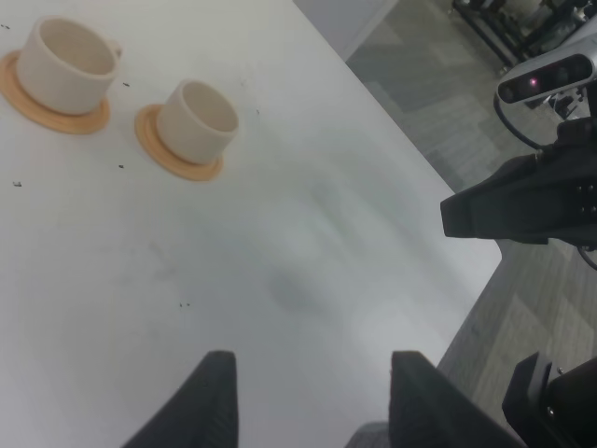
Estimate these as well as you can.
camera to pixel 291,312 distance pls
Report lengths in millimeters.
349 millimeters
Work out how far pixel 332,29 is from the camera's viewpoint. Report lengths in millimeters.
1465 millimeters
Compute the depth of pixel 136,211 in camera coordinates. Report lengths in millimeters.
318 millimeters
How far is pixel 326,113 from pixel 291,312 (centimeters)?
22 centimeters
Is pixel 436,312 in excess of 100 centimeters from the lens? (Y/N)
N
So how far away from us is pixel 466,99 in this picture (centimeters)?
271 centimeters
